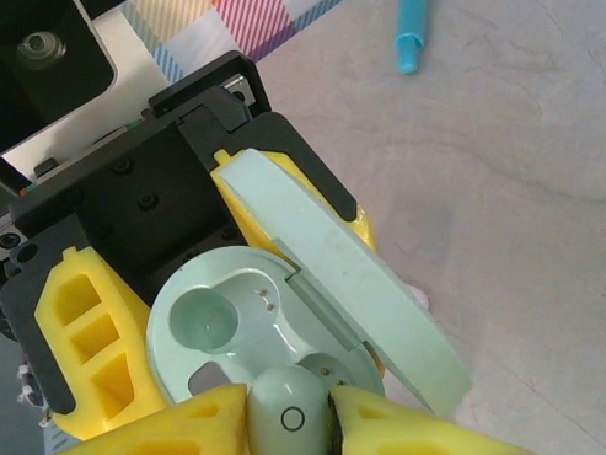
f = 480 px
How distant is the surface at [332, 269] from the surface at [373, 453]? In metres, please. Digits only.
0.026
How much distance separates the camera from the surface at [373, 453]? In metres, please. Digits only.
0.066
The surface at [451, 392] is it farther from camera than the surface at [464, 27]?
no
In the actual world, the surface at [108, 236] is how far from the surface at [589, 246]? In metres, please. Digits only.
0.337
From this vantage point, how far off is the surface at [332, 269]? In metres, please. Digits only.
0.074
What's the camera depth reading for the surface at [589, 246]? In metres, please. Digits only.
0.353
